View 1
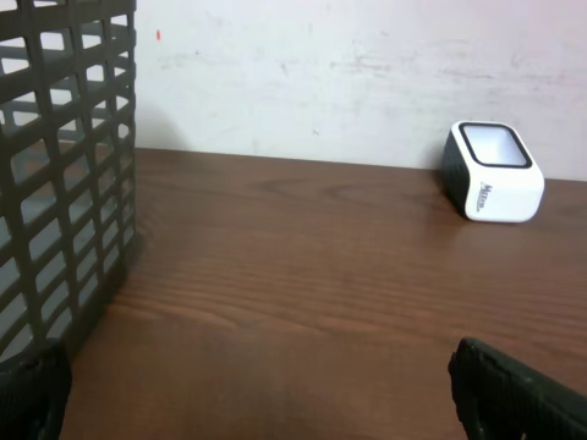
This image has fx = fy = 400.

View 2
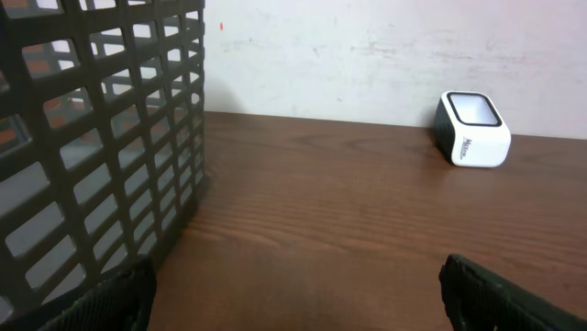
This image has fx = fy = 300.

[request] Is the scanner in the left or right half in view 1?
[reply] right
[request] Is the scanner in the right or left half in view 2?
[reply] right
